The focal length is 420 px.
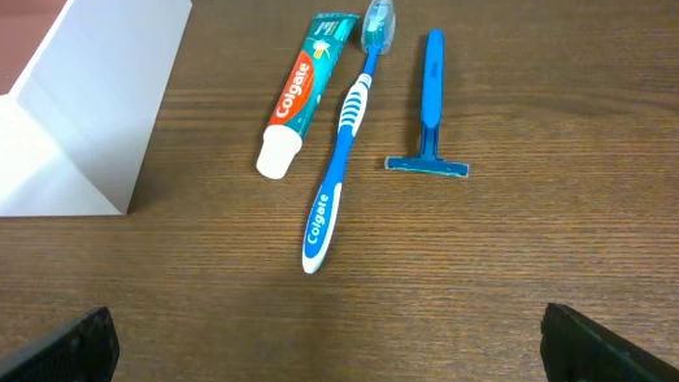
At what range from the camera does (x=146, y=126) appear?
245 millimetres

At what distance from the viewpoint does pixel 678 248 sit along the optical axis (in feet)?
0.665

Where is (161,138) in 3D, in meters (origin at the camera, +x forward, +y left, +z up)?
(0.255, 0.111, 0.033)

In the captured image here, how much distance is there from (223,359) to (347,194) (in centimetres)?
10.0

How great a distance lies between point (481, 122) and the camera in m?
0.248

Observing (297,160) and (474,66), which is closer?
(297,160)

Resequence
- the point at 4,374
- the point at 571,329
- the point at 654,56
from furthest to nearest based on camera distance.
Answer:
the point at 654,56, the point at 571,329, the point at 4,374

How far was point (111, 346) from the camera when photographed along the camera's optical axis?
9.3 cm

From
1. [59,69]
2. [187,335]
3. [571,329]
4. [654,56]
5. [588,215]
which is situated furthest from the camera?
[654,56]

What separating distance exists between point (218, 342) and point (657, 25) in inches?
13.06

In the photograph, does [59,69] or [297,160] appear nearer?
[59,69]

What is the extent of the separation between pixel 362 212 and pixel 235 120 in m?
0.102

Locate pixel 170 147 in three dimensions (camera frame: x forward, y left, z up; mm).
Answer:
(251, 103, 27)

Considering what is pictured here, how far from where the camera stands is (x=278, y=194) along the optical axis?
0.754ft

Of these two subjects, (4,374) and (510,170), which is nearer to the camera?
(4,374)

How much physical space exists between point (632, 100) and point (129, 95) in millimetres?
288

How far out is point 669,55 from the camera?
26.8 centimetres

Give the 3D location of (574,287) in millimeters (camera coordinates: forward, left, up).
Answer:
(195, -105, -43)

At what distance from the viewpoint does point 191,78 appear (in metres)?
0.282

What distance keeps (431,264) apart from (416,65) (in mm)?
137

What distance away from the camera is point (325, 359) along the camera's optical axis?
18.5 centimetres

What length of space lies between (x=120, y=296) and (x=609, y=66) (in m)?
0.311

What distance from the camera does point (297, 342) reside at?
0.189m
